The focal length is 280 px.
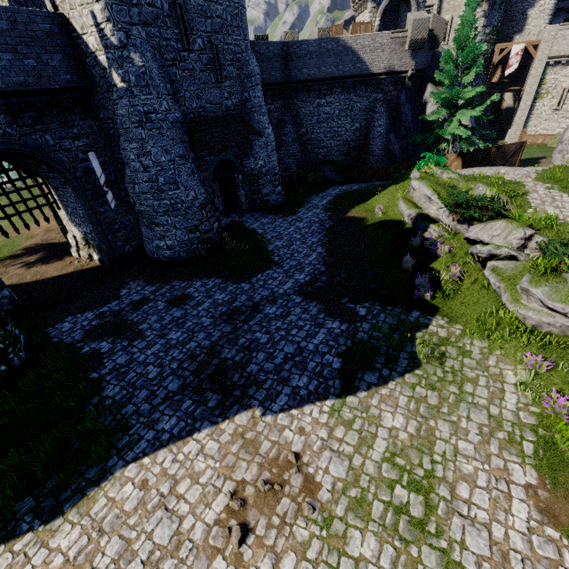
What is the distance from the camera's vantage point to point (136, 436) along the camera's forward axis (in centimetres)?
783

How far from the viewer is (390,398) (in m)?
7.95

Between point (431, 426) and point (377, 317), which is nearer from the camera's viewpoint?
point (431, 426)

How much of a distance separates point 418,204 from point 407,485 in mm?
15226

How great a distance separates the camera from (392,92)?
24.8m

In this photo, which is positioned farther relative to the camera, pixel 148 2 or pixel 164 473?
pixel 148 2

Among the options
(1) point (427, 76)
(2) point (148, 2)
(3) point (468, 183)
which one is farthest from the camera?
(1) point (427, 76)

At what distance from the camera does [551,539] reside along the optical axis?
5367 mm

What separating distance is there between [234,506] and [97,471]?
3767mm

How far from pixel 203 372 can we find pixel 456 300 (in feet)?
32.5

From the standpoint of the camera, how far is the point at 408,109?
81.8 ft

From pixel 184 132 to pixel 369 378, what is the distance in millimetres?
14739

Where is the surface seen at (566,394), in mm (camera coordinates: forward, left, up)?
(7332, -7275, -2830)

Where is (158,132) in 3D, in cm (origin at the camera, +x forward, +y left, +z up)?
(1355, 599, 726)

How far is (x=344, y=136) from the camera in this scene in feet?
87.6

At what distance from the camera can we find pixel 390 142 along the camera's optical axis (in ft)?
84.4

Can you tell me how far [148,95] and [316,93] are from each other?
1693cm

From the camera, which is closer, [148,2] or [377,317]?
[377,317]

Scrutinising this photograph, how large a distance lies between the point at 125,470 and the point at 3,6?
54.9 ft

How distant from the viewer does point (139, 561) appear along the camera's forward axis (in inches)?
220

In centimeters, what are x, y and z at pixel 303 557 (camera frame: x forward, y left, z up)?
(543, -37, -522)

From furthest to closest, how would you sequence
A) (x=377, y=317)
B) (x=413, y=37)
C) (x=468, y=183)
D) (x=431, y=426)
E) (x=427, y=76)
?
(x=427, y=76)
(x=413, y=37)
(x=468, y=183)
(x=377, y=317)
(x=431, y=426)

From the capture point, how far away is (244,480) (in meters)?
6.57
